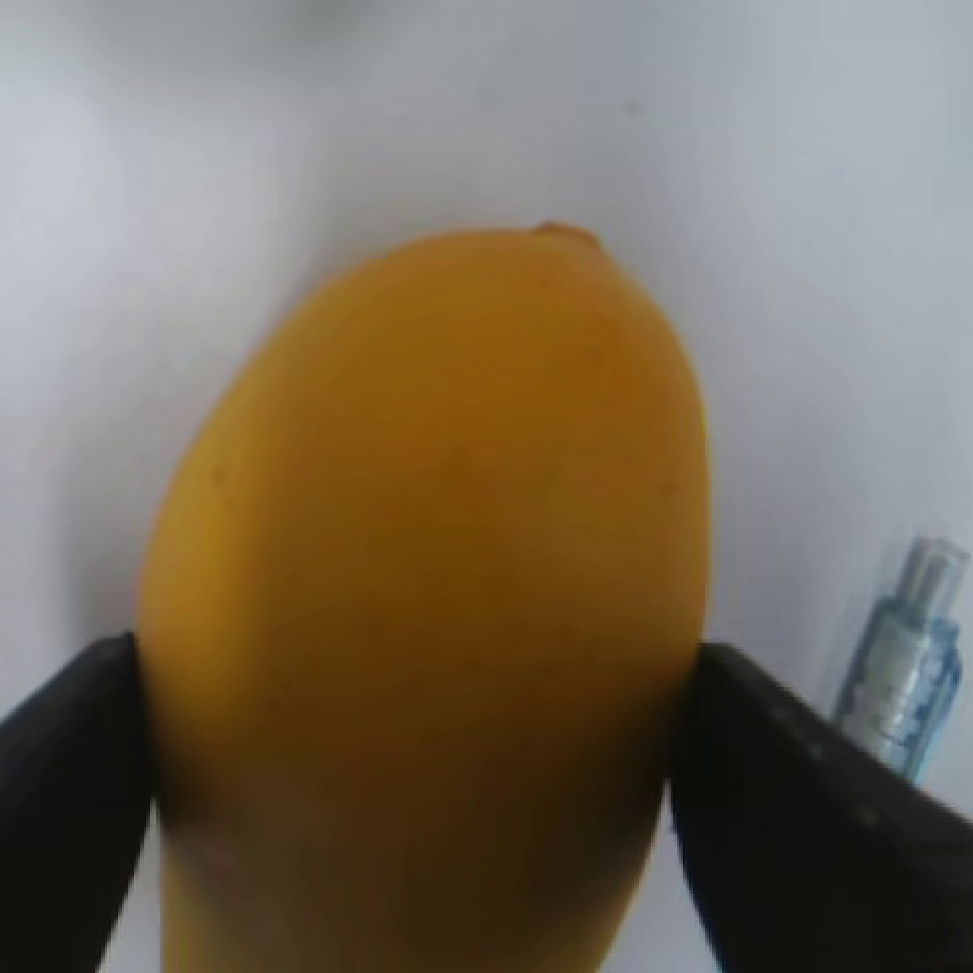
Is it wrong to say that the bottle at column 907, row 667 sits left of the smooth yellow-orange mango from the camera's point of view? yes
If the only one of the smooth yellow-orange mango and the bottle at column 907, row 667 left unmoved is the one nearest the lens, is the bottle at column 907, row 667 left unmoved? no
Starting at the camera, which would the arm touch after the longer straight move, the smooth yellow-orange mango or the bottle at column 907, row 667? the bottle
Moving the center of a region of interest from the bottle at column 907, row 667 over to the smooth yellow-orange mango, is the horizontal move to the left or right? left
